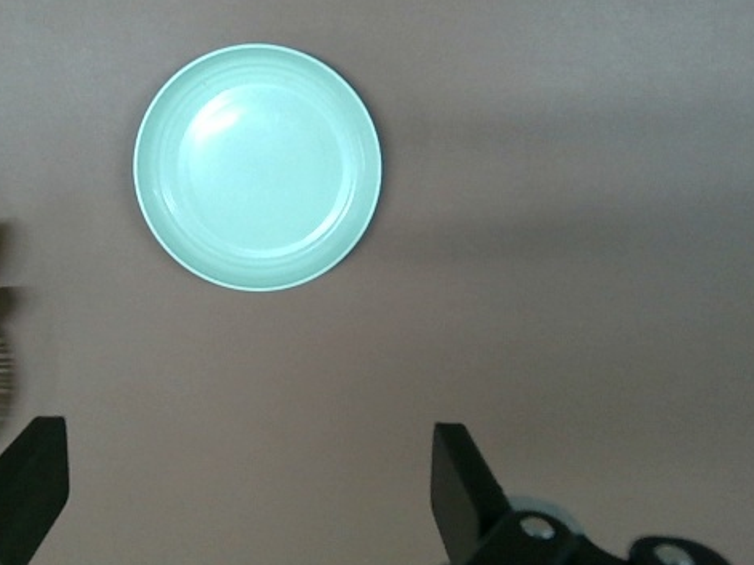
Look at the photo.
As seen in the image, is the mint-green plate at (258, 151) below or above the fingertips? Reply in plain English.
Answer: In the image, the mint-green plate at (258, 151) is above the fingertips.
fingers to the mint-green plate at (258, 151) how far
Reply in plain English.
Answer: From the end effector fingertips to the mint-green plate at (258, 151) it is 37 cm.
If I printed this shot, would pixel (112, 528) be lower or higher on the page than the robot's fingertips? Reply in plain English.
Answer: In the shot, pixel (112, 528) appears lower than the robot's fingertips.
